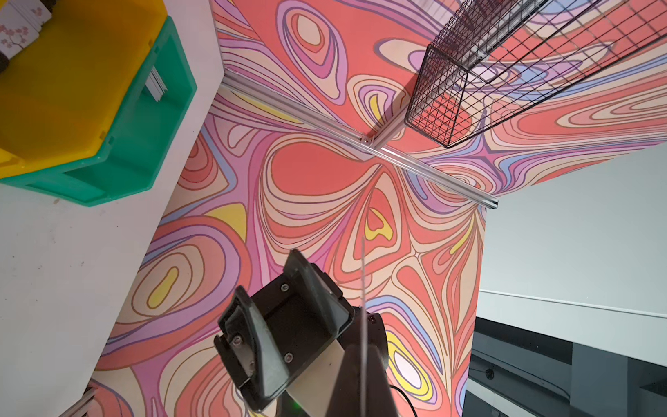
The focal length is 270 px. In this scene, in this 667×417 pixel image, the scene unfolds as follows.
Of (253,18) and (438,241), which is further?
(438,241)

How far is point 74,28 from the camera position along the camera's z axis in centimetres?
24.3

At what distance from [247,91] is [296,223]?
1.227 feet

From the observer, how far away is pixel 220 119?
777 millimetres

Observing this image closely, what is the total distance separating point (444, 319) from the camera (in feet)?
2.73

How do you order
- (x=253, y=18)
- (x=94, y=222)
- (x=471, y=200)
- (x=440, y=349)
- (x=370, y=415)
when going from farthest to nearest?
(x=471, y=200)
(x=440, y=349)
(x=253, y=18)
(x=94, y=222)
(x=370, y=415)

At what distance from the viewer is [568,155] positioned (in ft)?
2.15

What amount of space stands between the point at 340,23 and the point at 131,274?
61.4 cm

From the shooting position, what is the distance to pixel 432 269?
2.808 ft

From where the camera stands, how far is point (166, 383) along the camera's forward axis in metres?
0.64

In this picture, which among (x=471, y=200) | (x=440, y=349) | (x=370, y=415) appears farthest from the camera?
(x=471, y=200)

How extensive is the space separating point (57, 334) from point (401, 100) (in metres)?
0.73

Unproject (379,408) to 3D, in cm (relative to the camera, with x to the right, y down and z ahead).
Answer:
(1.2, 4.6, 6.6)

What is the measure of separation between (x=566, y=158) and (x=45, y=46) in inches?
37.44

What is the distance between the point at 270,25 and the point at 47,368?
64.5cm

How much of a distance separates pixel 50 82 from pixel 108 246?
311 millimetres

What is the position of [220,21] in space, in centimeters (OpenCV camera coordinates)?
(-24.0, -37.8, 61.4)

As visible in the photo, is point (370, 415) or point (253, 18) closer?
point (370, 415)

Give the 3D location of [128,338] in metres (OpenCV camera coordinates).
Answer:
(-0.438, 0.262, 0.635)

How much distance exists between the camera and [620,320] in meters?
1.37

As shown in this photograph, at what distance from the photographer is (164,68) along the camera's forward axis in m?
0.33

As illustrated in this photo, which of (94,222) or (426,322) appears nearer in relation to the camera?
(94,222)

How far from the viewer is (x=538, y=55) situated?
0.44m
